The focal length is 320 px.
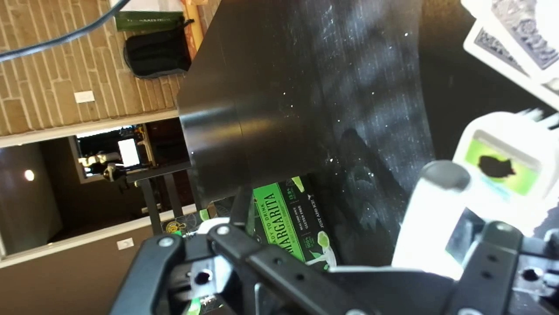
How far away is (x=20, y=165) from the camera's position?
3.770m

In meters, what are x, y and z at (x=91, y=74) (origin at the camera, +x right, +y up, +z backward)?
(-1.475, 0.657, -2.479)

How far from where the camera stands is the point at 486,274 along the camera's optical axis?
8.5 centimetres

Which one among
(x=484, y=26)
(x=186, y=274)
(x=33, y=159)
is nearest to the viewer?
(x=186, y=274)

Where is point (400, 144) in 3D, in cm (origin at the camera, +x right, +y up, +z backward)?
(8.3, 1.1, -22.4)

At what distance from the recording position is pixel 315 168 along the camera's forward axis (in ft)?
1.150

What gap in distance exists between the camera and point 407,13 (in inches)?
7.58

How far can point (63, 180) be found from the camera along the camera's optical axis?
4.442 meters

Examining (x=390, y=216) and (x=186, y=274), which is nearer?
(x=186, y=274)

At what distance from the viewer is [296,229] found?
338 millimetres

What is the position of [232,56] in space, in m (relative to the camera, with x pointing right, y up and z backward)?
(-0.081, 0.168, -0.524)

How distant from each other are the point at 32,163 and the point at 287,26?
193.15 inches

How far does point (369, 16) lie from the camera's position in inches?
8.71

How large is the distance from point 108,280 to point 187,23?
2.035m

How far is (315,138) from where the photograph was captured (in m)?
0.334

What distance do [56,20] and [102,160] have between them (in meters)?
2.507

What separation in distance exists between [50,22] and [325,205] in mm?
2936

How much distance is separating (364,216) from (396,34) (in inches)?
6.10

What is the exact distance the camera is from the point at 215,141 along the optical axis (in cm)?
81.6

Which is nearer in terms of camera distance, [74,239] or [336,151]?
[336,151]

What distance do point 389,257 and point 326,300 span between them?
216 millimetres

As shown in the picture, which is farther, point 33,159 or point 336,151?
point 33,159

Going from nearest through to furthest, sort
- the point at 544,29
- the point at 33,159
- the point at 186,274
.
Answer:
the point at 186,274 < the point at 544,29 < the point at 33,159
